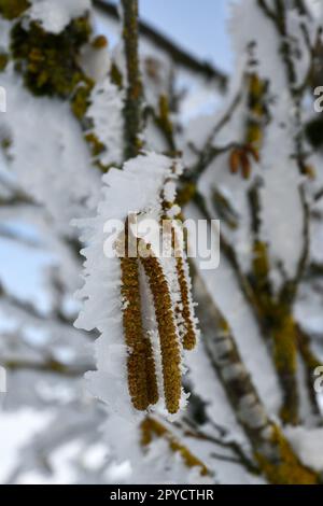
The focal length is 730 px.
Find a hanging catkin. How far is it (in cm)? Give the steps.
Location: (136, 337)
Edges: (127, 223), (144, 408)
Size in pixels = sqrt((144 - 127)**2 + (408 - 223)**2) = 186 px
Physical size ~ 4.7 cm
Distance = focal length * physical size / size in pixels = 730 * 4.7 / 186 = 18.4 cm
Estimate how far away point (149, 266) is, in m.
0.187
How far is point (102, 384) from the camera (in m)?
0.195
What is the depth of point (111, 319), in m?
0.190
